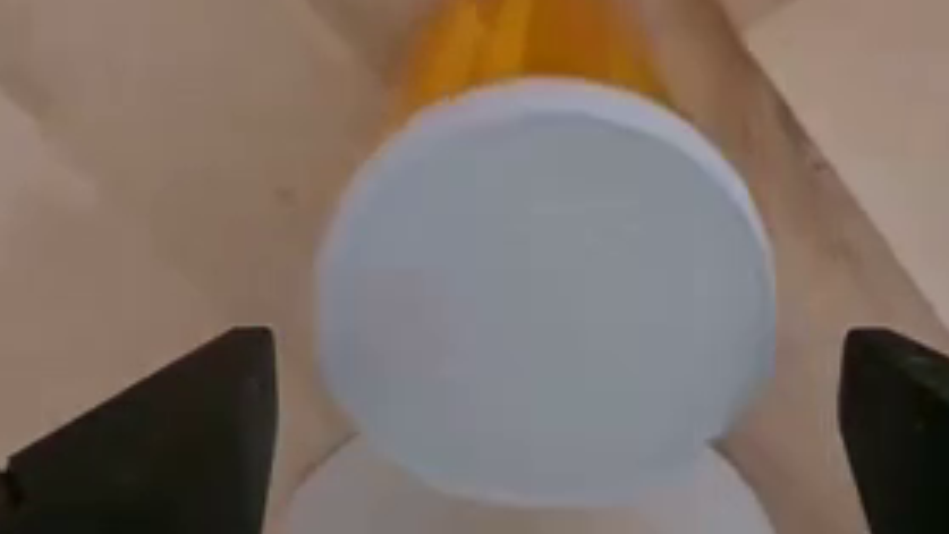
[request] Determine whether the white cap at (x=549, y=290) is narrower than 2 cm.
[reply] no
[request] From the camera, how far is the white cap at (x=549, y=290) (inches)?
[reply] 3.7
